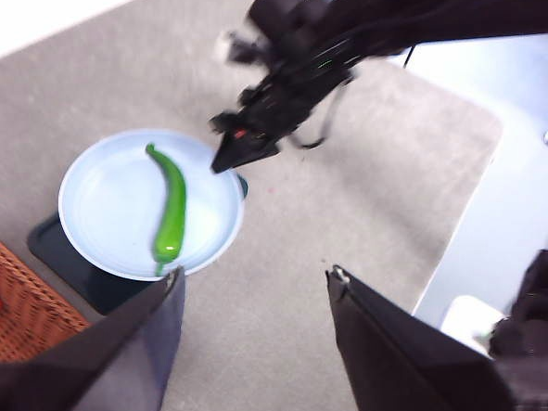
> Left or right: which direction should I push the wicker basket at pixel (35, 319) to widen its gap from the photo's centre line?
Left.
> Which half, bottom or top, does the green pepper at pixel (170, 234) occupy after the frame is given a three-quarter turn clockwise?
Bottom.
